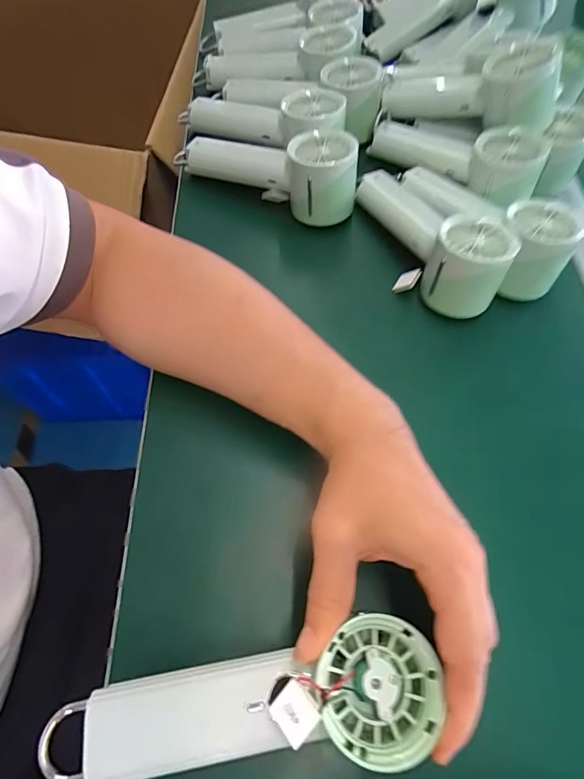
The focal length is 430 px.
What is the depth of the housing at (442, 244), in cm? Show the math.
Edge pixels: (356, 190), (516, 256)
Physical size: about 15.3 cm
Size in the image = sqrt((516 - 356)^2 + (256 - 190)^2) = 173 px
Distance from the camera = focal length * physical size / size in the image = 430 * 15.3 / 173 = 38.0 cm
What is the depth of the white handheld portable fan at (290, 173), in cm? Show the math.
Edge pixels: (174, 162), (357, 162)
Physical size: about 17.9 cm
Size in the image = 357 - 174 = 183 px
Distance from the camera = focal length * physical size / size in the image = 430 * 17.9 / 183 = 42.1 cm
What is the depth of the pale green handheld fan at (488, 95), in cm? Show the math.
Edge pixels: (382, 91), (557, 98)
Physical size: about 17.3 cm
Size in the image = sqrt((557 - 382)^2 + (98 - 91)^2) = 175 px
Distance from the camera = focal length * physical size / size in the image = 430 * 17.3 / 175 = 42.5 cm
